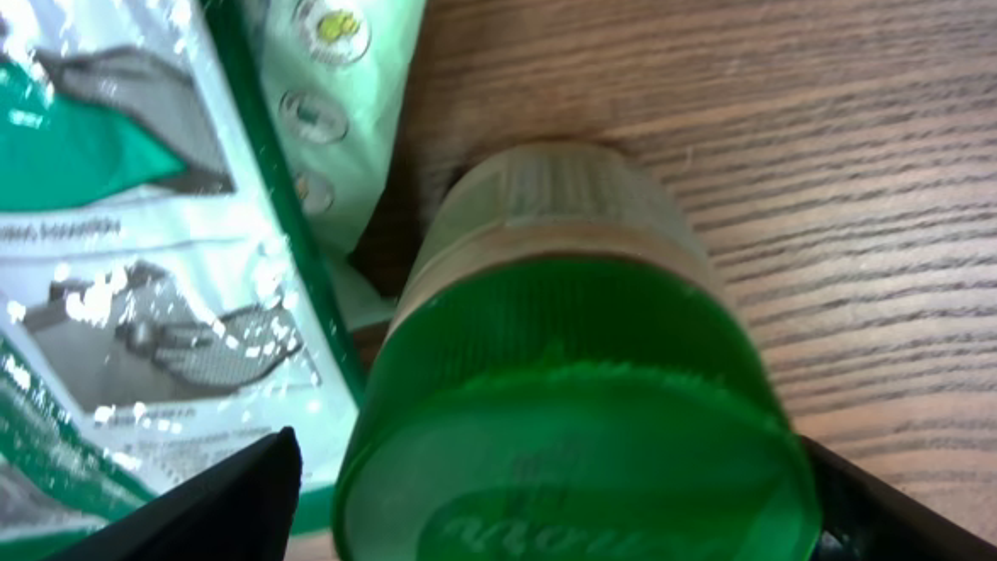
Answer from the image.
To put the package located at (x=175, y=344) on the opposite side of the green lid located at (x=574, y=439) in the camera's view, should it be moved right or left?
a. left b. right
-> b
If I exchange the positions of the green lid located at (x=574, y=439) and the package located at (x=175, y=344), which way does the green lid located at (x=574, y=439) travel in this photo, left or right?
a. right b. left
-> b
